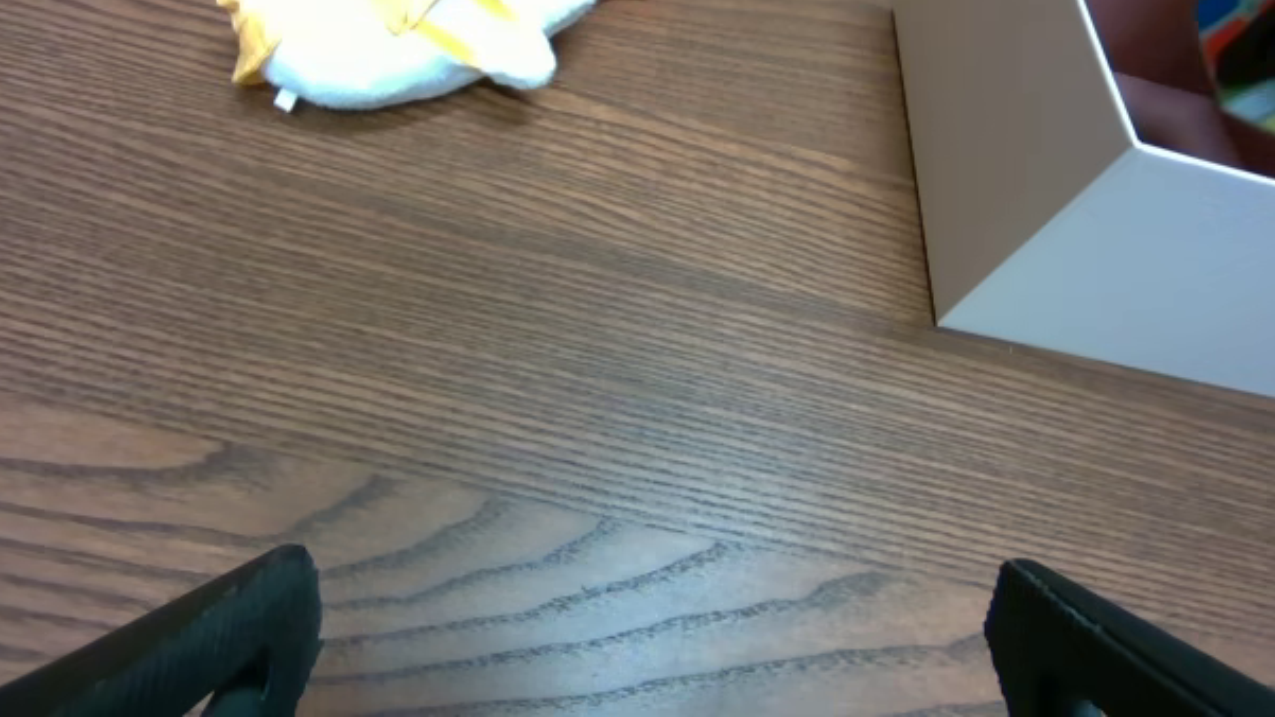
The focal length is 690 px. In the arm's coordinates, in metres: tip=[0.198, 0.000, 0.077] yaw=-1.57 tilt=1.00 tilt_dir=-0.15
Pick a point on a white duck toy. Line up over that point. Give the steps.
White duck toy: pixel (370, 28)
Going straight down, the gripper lands at: (573, 647)
Gap right in the picture ≈ -0.080 m
Gap up in the picture ≈ 0.171 m
Picture right, in the arm's axes = (cos(yaw), sin(yaw)) = (cos(-1.57), sin(-1.57)) = (0.001, -1.000)
Picture up, in the arm's axes = (-sin(yaw), cos(yaw)) = (1.000, 0.001)
Move = gap right × picture right + gap up × picture up = -0.080 × (0.001, -1.000) + 0.171 × (1.000, 0.001) = (0.171, 0.080) m
Goal = tip + move = (0.198, 0.000) + (0.171, 0.080) = (0.369, 0.080) m
Distance to move = √(0.171² + 0.080²) = 0.189 m
Lined up before the move (within 0.02 m)? 0.189 ≥ 0.02, so no
